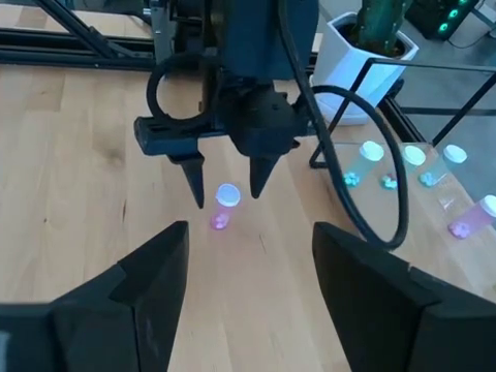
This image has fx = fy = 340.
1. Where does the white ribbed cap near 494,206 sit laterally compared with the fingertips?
right 30.4 centimeters
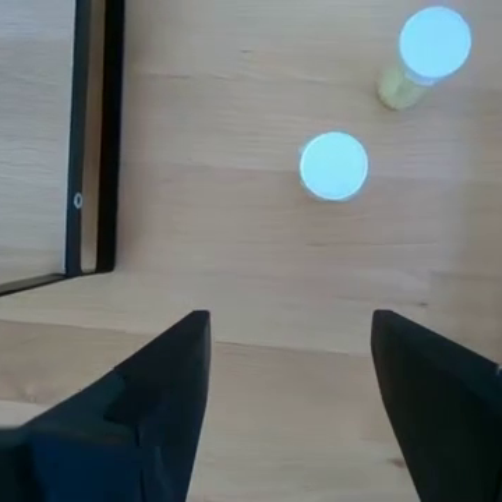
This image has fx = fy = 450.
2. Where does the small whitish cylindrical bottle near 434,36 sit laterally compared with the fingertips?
right 5.5 centimeters
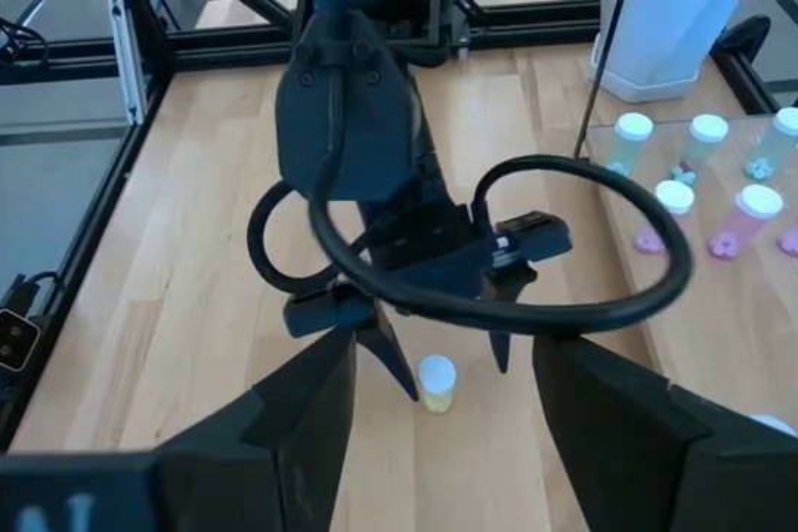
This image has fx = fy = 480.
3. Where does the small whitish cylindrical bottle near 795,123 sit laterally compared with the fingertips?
right 29.8 centimeters
